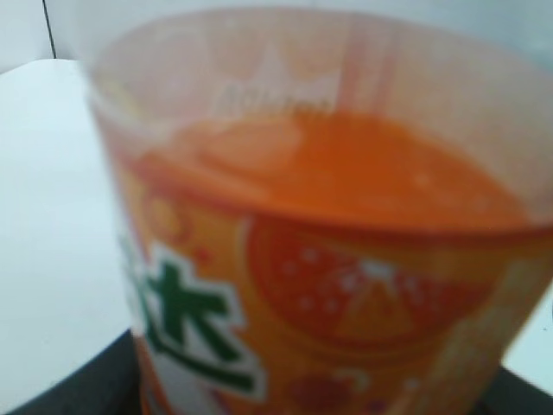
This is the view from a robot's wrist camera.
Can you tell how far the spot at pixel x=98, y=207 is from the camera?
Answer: Looks like 32.8cm.
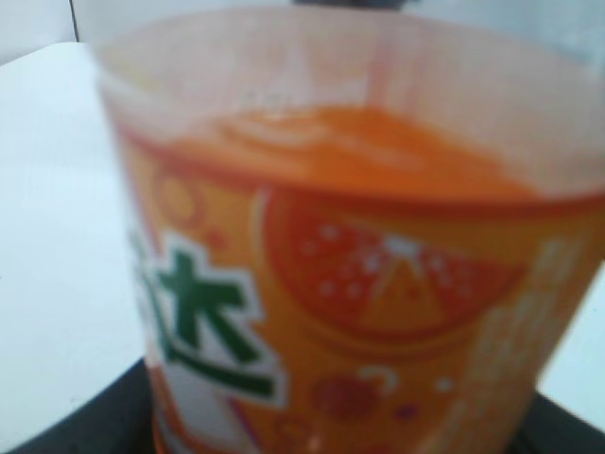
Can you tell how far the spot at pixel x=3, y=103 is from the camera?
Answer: Looks like 44.7cm.
